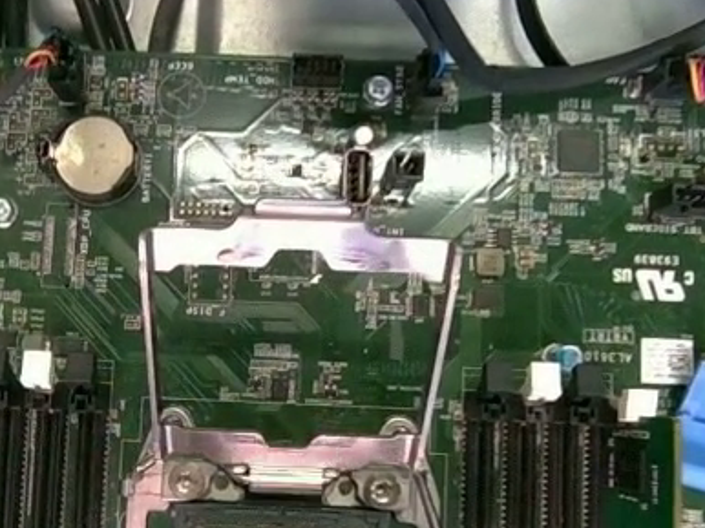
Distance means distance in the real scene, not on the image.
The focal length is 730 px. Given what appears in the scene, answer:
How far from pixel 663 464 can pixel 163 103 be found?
0.471 feet

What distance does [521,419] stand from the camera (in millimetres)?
177

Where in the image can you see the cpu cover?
[300, 249]

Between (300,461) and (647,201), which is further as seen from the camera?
(647,201)

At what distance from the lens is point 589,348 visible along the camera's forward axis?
0.19 meters

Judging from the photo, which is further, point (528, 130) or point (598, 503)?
point (528, 130)

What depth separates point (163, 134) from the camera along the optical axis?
18.5cm

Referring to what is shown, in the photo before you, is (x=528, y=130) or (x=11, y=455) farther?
(x=528, y=130)

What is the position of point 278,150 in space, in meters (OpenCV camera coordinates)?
(-0.019, -0.029, 0.188)

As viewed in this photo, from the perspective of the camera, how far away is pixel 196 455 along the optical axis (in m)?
0.16

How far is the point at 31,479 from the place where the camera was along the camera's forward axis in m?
0.16

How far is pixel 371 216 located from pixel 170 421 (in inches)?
2.80

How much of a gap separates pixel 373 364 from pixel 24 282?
9.0 cm

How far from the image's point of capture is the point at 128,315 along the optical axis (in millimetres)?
175

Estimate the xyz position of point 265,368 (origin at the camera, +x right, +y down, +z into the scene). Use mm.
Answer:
(-21, 26, 177)

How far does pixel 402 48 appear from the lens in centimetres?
21.1

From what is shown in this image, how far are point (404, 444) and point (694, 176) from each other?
0.10 meters

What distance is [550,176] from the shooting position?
19.5 cm
